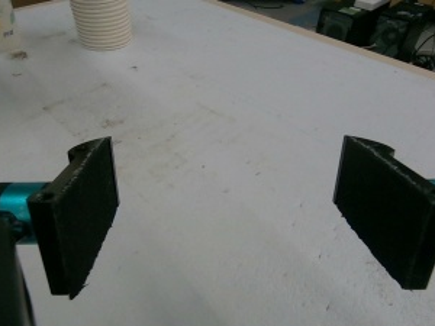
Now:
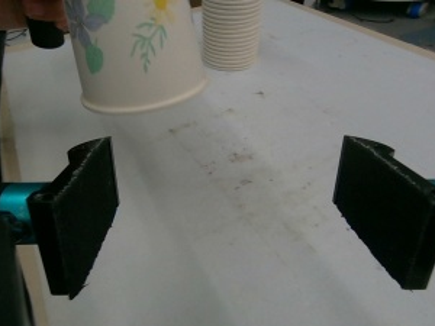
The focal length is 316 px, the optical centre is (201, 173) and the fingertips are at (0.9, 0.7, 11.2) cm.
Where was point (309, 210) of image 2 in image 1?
[178, 159]
